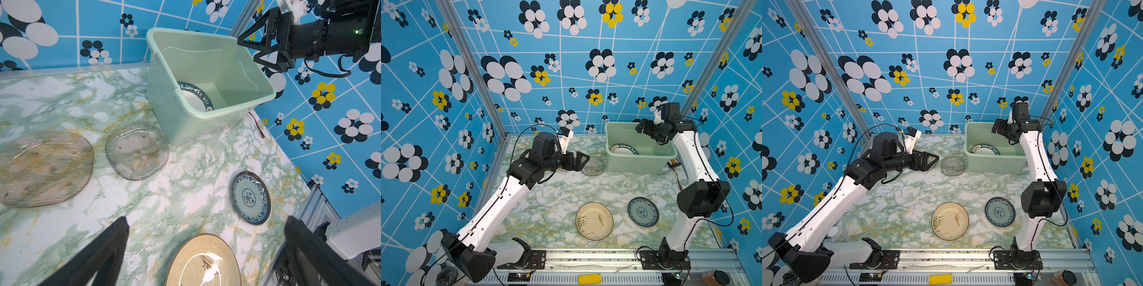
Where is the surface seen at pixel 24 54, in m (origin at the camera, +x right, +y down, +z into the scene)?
(-0.394, -0.198, 0.406)

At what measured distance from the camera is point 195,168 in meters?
0.493

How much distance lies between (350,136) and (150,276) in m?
0.745

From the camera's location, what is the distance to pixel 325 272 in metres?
0.063

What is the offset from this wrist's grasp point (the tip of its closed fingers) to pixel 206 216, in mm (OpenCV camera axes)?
(38, 141, 347)

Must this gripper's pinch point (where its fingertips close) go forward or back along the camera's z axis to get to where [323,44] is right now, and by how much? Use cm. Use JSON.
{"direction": "forward", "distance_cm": 15.5}

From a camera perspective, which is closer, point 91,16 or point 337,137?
point 91,16

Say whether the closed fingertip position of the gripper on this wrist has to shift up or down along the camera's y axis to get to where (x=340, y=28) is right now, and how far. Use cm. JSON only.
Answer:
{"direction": "up", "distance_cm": 21.9}

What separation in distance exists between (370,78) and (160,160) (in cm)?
69.6

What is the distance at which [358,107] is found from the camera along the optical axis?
497mm

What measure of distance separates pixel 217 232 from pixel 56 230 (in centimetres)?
34.8

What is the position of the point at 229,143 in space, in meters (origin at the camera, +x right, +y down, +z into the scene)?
(0.148, -0.001, 0.595)

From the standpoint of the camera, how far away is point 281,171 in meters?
0.640

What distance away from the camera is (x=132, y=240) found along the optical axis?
0.362 m

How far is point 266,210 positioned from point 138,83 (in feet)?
1.900

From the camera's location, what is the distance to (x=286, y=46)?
27.0cm

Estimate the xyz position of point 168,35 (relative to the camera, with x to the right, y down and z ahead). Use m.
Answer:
(-0.055, -0.257, 0.399)

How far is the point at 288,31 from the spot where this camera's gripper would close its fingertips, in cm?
33.6

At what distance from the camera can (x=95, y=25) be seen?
431 mm

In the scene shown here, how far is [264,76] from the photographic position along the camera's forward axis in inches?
20.11

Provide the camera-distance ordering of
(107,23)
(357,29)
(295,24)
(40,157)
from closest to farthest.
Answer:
(357,29)
(295,24)
(40,157)
(107,23)

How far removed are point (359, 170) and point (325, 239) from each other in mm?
364

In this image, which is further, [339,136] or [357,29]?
[339,136]

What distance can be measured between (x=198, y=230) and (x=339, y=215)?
666 millimetres

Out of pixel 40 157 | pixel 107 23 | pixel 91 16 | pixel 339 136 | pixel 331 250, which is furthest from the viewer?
pixel 339 136

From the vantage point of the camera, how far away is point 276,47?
0.282m

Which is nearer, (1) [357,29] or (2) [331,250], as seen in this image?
(2) [331,250]
